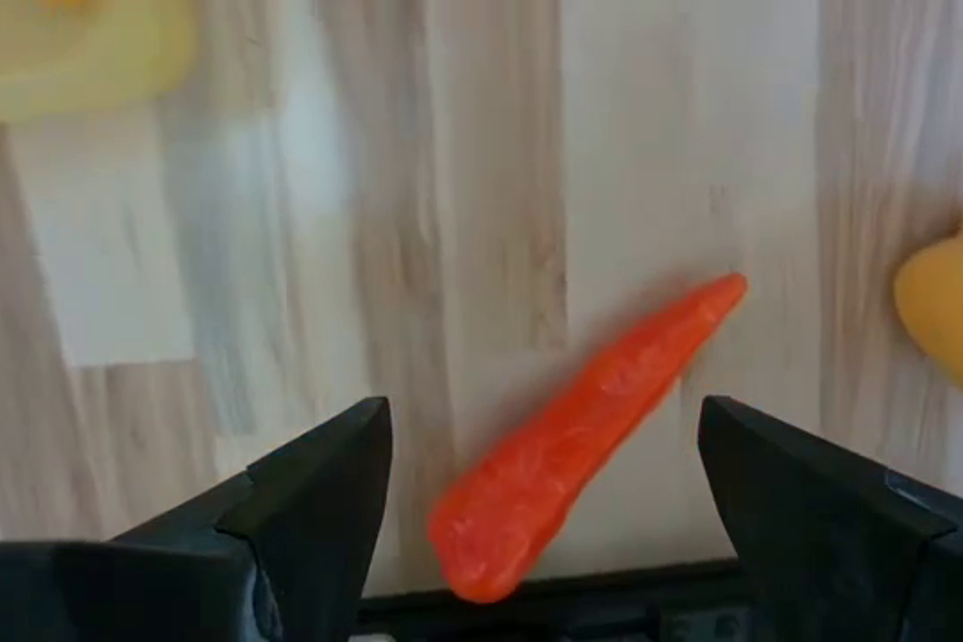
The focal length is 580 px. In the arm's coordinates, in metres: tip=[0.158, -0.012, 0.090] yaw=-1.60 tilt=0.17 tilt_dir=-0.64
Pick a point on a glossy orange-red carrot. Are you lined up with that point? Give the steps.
Glossy orange-red carrot: at (586, 437)
Where the gripper would land: (494, 318)
Gap right in the picture: about 0.029 m
Gap up in the picture: about -0.036 m
Picture right, in the arm's axes = (cos(yaw), sin(yaw)) = (cos(-1.60), sin(-1.60)) = (-0.029, -1.000)
Picture up, in the arm's axes = (-sin(yaw), cos(yaw)) = (1.000, -0.029)
Move = gap right * picture right + gap up * picture up = 0.029 * (-0.029, -1.000) + (-0.036) * (1.000, -0.029) = (-0.037, -0.028) m
New position = tip + move = (0.158, -0.012) + (-0.037, -0.028) = (0.121, -0.040) m
Distance to move = sqrt((-0.037)^2 + (-0.028)^2) = 0.046 m
Lined up (within 0.02 m)? 0.046 >= 0.02, so no
